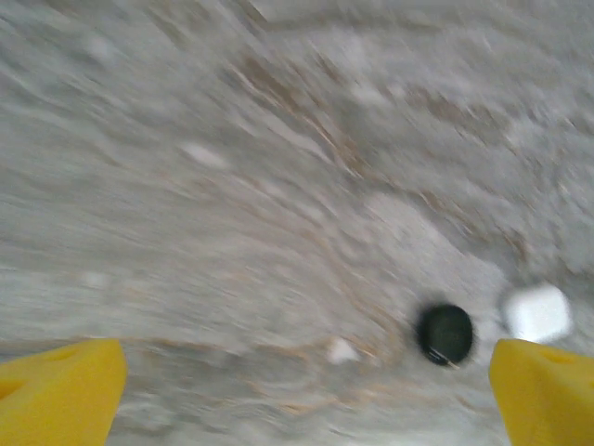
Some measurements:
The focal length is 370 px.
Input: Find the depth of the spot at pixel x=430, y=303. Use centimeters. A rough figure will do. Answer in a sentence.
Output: In camera coordinates, the spot at pixel x=430, y=303 has a depth of 30 cm.
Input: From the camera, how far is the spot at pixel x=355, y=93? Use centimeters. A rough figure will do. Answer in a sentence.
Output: In this image, the depth of the spot at pixel x=355, y=93 is roughly 32 cm.
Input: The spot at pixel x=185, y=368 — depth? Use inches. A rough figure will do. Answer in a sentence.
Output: Seen from the camera, the spot at pixel x=185, y=368 lies at a depth of 10 in.
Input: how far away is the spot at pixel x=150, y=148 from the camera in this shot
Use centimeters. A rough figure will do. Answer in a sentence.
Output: The estimated depth of the spot at pixel x=150, y=148 from the camera is 27 cm.
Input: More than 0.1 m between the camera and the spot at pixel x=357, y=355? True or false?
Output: True.
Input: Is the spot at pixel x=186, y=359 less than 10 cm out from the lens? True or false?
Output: False.
